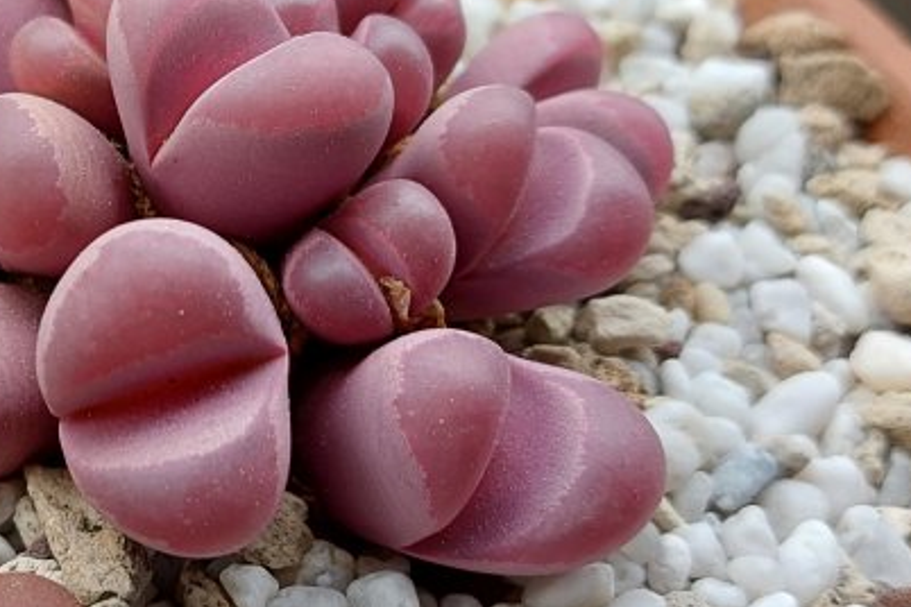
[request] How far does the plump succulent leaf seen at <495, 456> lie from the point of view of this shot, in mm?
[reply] 217 millimeters.
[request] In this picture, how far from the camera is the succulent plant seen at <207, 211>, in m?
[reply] 0.217 meters.
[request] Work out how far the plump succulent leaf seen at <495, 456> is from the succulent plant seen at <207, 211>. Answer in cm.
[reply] 3.0 centimeters.
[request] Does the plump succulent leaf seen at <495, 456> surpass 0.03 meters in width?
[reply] No.
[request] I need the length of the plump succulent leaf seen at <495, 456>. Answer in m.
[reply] 0.029 meters.
